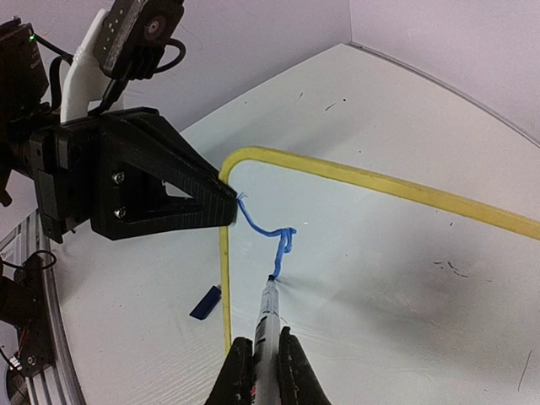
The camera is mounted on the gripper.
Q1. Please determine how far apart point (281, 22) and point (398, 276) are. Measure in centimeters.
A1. 52.0 cm

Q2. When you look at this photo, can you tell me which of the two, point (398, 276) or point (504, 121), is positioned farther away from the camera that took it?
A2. Point (504, 121)

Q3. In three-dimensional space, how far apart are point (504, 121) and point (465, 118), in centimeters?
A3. 10.3 cm

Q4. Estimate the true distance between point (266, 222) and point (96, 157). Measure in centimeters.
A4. 9.6 cm

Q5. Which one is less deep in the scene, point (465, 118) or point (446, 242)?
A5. Point (446, 242)

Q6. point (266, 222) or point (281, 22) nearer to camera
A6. Point (266, 222)

